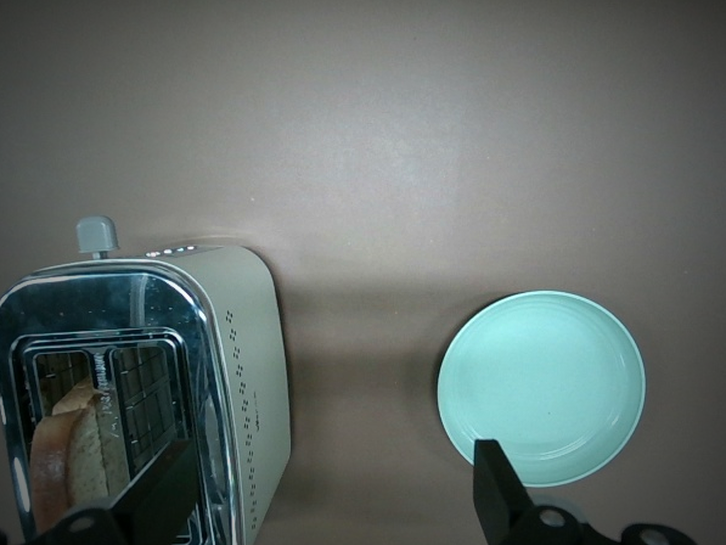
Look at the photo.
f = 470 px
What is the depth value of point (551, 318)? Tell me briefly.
46.0 cm or so.
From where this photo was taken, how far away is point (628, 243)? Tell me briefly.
I'd estimate 45.3 cm.
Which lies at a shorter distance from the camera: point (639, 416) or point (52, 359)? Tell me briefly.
Point (52, 359) is the nearer one.
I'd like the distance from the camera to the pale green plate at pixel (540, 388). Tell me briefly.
That's 47.2 cm.
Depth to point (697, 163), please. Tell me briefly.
It's about 44.0 cm away.
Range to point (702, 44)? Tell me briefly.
42.6 cm from the camera.
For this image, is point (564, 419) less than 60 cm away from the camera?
Yes.
